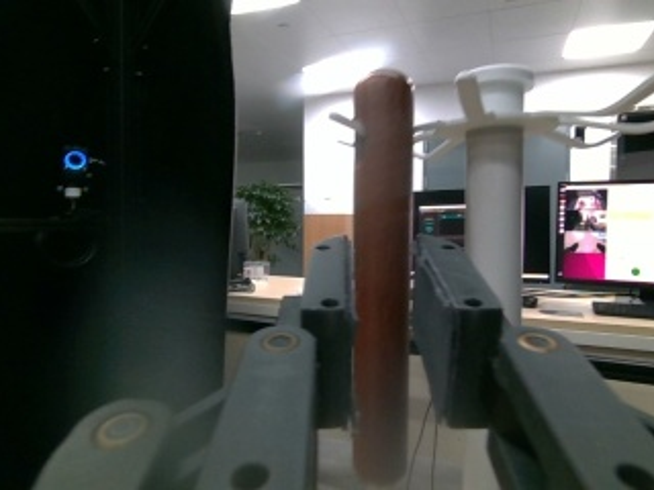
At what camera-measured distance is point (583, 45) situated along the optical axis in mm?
3378

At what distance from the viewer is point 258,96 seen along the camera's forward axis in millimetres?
4724

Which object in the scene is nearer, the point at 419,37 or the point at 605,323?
the point at 605,323

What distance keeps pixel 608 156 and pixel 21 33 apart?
402.9 cm

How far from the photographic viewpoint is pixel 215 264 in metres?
1.333

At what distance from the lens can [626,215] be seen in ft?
4.601

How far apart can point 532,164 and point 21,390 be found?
12.319ft

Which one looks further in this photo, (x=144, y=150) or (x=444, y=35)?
(x=444, y=35)

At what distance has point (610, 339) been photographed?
1.145 m

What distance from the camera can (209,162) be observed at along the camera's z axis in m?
1.336

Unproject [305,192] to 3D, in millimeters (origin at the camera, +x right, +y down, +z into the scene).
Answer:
(-217, -540, 4600)

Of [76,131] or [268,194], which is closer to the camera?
[76,131]

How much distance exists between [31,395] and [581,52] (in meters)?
4.137

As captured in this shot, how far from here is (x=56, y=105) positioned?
1307 mm

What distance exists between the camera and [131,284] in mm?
1385

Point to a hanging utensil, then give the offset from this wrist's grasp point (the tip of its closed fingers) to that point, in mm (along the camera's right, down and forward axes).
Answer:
(381, 268), offset (0, -3, -9)

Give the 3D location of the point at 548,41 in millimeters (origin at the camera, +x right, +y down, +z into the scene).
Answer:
(1734, -1590, 3384)

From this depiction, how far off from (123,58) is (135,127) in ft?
0.656
